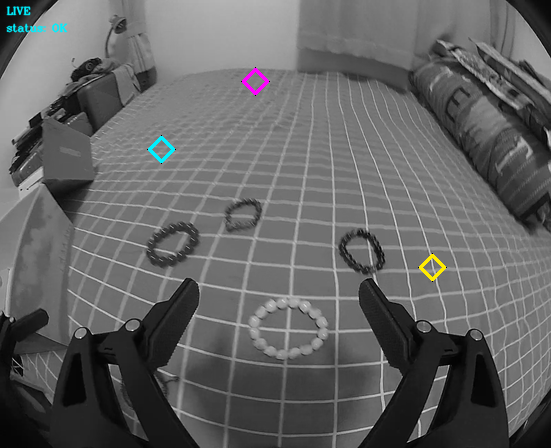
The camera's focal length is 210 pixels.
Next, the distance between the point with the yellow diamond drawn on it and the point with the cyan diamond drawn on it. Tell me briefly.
It's about 23.6 inches.
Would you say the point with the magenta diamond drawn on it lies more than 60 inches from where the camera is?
No.
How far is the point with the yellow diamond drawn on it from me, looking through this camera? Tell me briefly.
The point with the yellow diamond drawn on it sits about 9.2 inches away.
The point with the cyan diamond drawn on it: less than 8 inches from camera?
No.
